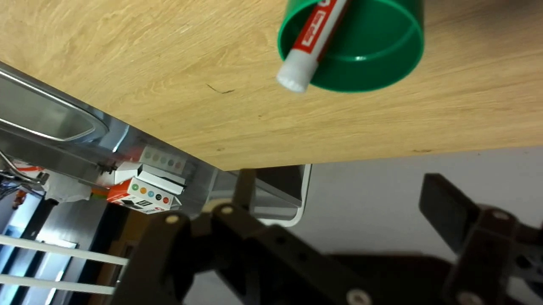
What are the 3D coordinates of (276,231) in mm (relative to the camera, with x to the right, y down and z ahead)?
(1, 25, 96)

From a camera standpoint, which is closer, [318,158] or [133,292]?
[133,292]

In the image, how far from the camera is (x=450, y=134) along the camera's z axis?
394 mm

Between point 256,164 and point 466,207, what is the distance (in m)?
0.549

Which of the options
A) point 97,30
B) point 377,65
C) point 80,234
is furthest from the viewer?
point 80,234

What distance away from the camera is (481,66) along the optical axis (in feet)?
0.928

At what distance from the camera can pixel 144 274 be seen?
8.4 centimetres

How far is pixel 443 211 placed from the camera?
13.9cm

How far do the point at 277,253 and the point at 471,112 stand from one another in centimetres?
34.8

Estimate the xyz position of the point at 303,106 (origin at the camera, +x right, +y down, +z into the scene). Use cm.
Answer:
(3.9, -6.0, 40.9)

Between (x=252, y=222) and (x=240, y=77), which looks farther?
(x=240, y=77)

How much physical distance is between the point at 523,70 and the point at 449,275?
28.9 cm

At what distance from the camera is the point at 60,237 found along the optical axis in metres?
2.246

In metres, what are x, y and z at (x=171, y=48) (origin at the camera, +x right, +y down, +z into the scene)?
(-0.117, -0.120, 0.355)

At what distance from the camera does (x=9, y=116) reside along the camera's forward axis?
2.427ft

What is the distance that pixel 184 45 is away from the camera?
34.7cm

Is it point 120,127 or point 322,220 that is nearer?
point 120,127

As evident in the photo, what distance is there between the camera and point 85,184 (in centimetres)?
152.8

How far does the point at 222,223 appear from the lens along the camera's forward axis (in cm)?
10.8

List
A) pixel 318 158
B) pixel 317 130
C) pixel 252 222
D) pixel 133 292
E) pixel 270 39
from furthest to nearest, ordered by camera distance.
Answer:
pixel 318 158 → pixel 317 130 → pixel 270 39 → pixel 252 222 → pixel 133 292

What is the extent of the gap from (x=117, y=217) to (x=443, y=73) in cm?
225.2

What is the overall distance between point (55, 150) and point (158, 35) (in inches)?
32.92

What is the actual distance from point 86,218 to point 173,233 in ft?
8.013
